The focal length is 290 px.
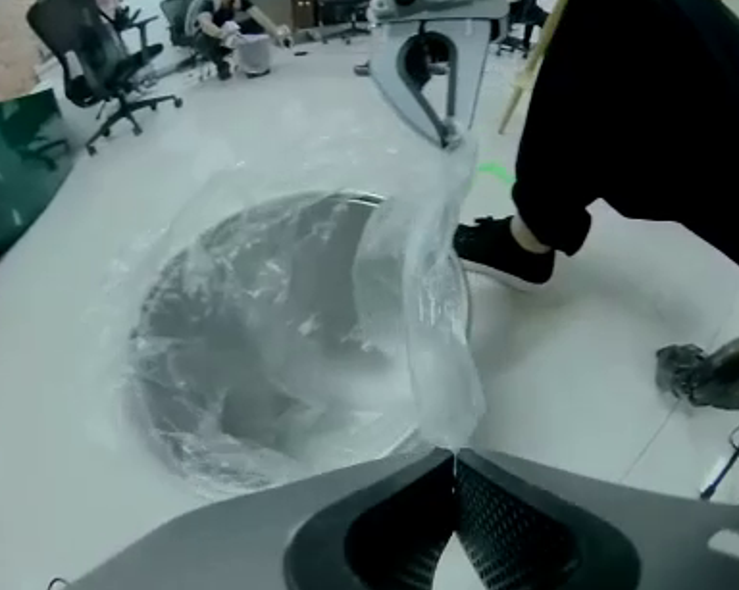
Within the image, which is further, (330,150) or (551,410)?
(330,150)

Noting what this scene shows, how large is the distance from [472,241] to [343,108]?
43.69 inches

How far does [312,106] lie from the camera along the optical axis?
4.369 feet

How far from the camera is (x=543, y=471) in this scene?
7.1cm

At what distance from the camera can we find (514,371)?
1.477 feet

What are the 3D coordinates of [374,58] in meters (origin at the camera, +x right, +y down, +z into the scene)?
(-0.006, -0.185, 0.198)

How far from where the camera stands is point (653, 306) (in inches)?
18.59

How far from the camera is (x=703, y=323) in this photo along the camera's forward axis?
1.361 ft

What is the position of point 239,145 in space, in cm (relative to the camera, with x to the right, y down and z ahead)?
(-53.9, -59.2, 111.2)

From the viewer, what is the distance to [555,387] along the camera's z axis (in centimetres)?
42.0

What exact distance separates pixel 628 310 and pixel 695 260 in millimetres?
425

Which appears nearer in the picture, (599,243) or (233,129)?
(599,243)

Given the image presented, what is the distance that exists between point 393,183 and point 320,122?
626mm

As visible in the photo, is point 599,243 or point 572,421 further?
point 599,243

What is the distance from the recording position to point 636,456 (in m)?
0.315

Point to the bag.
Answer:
(430, 310)

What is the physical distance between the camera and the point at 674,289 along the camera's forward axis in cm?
48.6

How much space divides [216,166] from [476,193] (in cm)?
91.1
